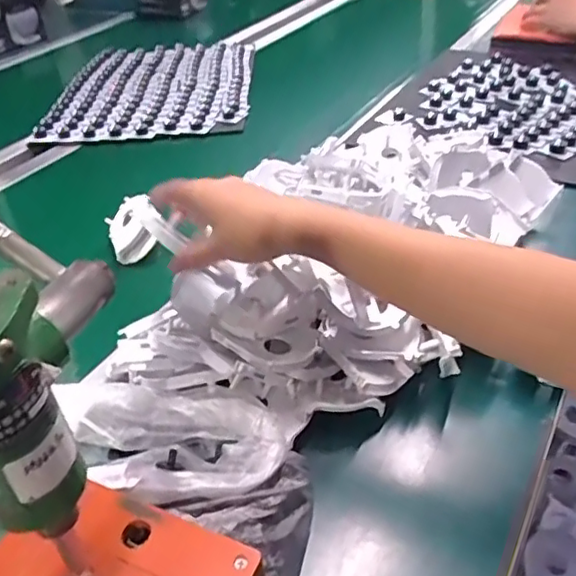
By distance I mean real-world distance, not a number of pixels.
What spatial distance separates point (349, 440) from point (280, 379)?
76 millimetres

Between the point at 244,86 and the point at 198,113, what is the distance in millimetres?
127

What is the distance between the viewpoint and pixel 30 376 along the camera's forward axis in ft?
0.76

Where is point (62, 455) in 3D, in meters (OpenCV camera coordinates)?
(-0.095, 0.070, 0.255)

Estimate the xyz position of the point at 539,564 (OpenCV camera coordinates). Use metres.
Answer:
(0.257, 0.282, 0.620)

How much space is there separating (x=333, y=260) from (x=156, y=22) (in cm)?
140.8

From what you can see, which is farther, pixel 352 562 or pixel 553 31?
pixel 553 31

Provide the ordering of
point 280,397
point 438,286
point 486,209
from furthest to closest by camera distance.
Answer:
1. point 486,209
2. point 280,397
3. point 438,286

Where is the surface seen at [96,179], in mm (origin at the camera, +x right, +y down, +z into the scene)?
(-310, -176, 983)

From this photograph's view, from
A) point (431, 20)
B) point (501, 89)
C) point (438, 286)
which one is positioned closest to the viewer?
point (438, 286)

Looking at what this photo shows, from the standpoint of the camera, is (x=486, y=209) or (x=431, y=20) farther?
(x=431, y=20)

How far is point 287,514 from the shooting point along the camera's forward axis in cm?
41.6

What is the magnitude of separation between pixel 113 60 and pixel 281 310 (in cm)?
88.5

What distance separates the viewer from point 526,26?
1.07m

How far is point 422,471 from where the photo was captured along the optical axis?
0.57 meters

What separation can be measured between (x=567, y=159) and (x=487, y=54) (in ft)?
1.24

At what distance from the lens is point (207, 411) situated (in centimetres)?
48.9

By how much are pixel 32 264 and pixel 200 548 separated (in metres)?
0.19

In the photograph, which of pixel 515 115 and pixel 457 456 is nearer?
pixel 457 456

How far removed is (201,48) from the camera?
1.21 metres

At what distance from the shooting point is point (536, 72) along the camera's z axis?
99.2 centimetres

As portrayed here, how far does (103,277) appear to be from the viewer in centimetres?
30.9

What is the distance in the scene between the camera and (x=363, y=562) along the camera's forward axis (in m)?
0.41
